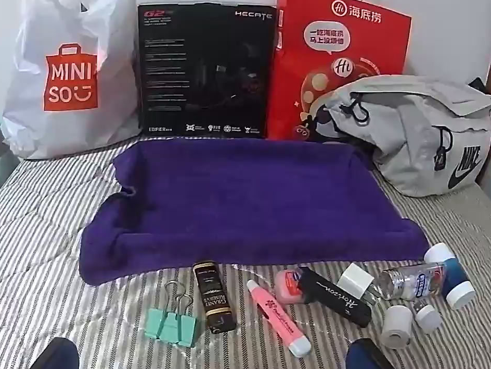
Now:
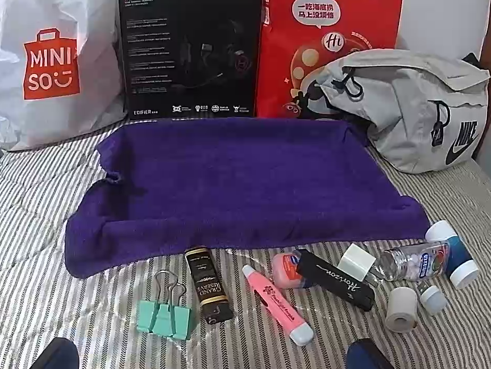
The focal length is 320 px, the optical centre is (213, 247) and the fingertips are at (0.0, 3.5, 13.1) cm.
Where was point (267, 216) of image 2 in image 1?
[273, 234]
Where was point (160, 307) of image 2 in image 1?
[168, 315]
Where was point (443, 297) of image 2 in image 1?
[438, 316]
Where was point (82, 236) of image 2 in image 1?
[97, 246]
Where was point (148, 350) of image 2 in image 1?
[154, 355]
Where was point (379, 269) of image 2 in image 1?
[377, 288]
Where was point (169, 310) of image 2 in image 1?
[176, 319]
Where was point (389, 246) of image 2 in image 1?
[387, 266]
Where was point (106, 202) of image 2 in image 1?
[121, 214]
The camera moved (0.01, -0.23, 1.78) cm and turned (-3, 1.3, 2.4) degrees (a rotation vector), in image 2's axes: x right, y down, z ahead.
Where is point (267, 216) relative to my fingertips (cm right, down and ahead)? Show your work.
Same point in image 1: (273, 234)
Lens distortion: small
Corrected for the turn = (273, 234) rotated by (3, -1.3, -2.4) degrees = (265, 215)
Shift in x = 265 - 267 = -2 px, too small to triangulate
Estimated depth ≈ 28.8 cm
Right of the camera = (x - centre x) × depth / focal length = (267 - 213) × 28.8 / 320 = 4.9 cm
Down from the camera = (y - centre y) × depth / focal length = (216 - 247) × 28.8 / 320 = -2.8 cm
From the fingertips = (right, down, depth) - fingertips = (4.9, -2.8, 28.8) - (0.0, 3.5, 13.1) = (4.9, -6.3, 15.7) cm
Between the fingers? no
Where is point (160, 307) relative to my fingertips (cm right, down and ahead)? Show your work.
Same point in image 1: (168, 315)
Lens distortion: small
Corrected for the turn = (168, 315) rotated by (3, -1.3, -2.4) degrees = (164, 300)
Shift in y = 300 - 307 = -7 px, too small to triangulate
Estimated depth ≈ 24.8 cm
Right of the camera = (x - centre x) × depth / focal length = (160 - 213) × 24.8 / 320 = -4.1 cm
Down from the camera = (y - centre y) × depth / focal length = (307 - 247) × 24.8 / 320 = 4.7 cm
From the fingertips = (right, down, depth) - fingertips = (-4.1, 4.7, 24.8) - (0.0, 3.5, 13.1) = (-4.1, 1.2, 11.7) cm
Between the fingers? no
